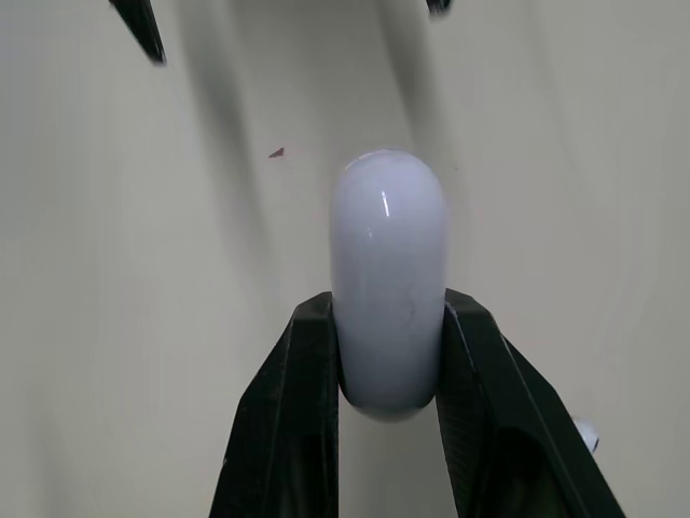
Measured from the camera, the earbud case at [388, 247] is 7 cm away.
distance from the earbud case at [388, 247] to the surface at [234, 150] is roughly 12 cm
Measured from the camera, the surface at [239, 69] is 17 cm away.
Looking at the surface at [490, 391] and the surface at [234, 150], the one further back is the surface at [234, 150].
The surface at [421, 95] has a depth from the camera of 18 cm.
